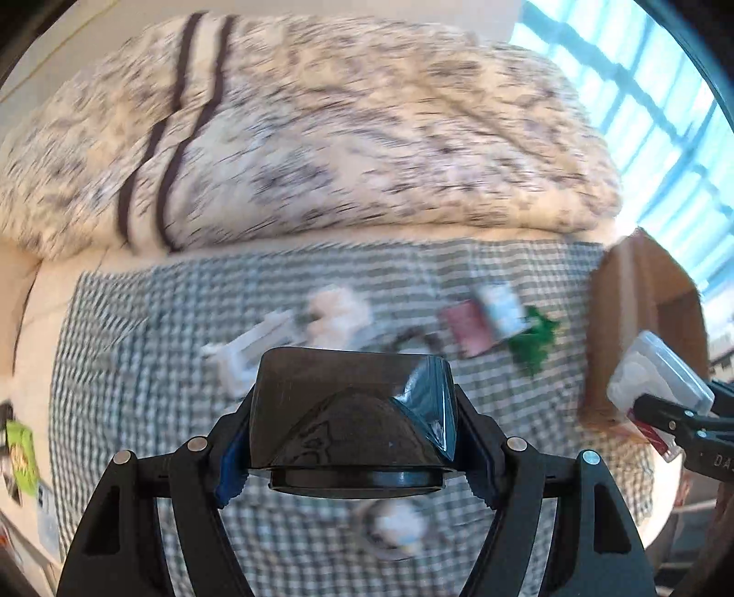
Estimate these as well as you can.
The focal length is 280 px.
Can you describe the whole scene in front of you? Your view looks over a checkered cloth with several small items on it, including something green, something pinkish-red and a few white things. A large cream bundle with a floral pattern and dark stripes lies behind the cloth, and bright light comes through a blue curtain at the upper right. On the right, a dark gripper holds a clear container near an open brown box.
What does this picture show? It shows a gripper above a bed with a checkered cover, where several small items are scattered in front of a large floral-patterned bundle, and another gripper at the right holds a clear plastic container by a cardboard box.
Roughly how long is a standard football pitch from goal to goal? About 105 metres
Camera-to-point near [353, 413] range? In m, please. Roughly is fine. 0.08
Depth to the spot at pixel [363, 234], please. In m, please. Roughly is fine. 0.39
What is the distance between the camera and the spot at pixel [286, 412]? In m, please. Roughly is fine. 0.08
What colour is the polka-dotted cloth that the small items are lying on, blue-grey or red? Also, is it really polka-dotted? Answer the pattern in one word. Checkered
